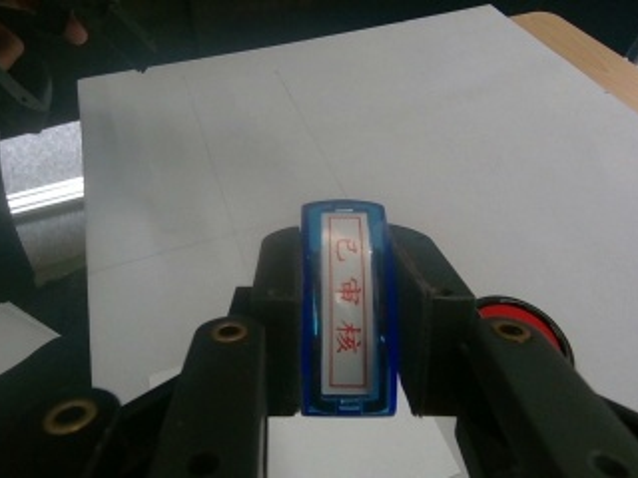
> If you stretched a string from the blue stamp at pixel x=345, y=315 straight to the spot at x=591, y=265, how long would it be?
About 29.0 cm apart.
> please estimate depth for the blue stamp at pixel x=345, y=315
I'd estimate 8.4 cm.
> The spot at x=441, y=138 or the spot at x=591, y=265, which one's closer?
The closer one is the spot at x=591, y=265.
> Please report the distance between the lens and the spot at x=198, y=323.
I'd say 27.8 cm.
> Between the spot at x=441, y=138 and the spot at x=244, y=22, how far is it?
Looks like 91.2 cm.
